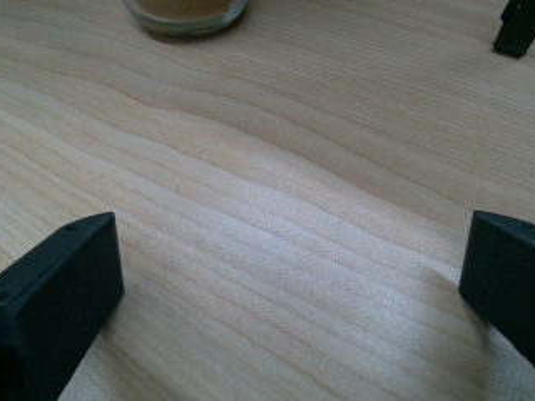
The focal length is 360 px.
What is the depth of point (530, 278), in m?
0.064
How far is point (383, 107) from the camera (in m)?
0.131
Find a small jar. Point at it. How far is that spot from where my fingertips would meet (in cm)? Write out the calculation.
Where the fingertips would meet: pixel (283, 221), depth ≈ 11.2 cm
Small jar: pixel (173, 17), depth ≈ 14.9 cm
Forward = object depth - fingertip depth = 14.9 - 11.2 = 3.7 cm
Right of the fingertips ≈ -4.3 cm
Down from the fingertips ≈ -8.2 cm
Total distance = √(forward² + right² + down²) = √(3.7² + (-4.3)² + (-8.2)²) = 10.0 cm
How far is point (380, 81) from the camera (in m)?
0.140
